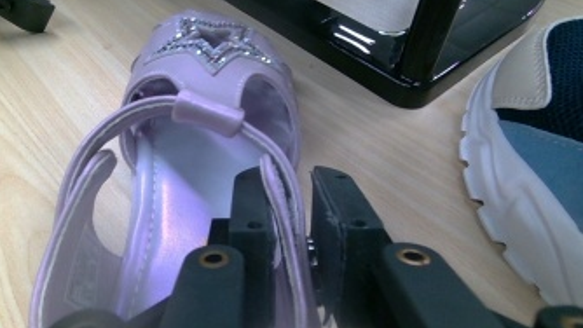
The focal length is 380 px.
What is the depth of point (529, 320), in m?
0.121
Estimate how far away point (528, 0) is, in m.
0.227
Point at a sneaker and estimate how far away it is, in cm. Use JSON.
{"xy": [543, 145], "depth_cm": 12.2}
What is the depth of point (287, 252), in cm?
8.6
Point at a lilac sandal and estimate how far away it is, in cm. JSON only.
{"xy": [208, 110], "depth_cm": 9.0}
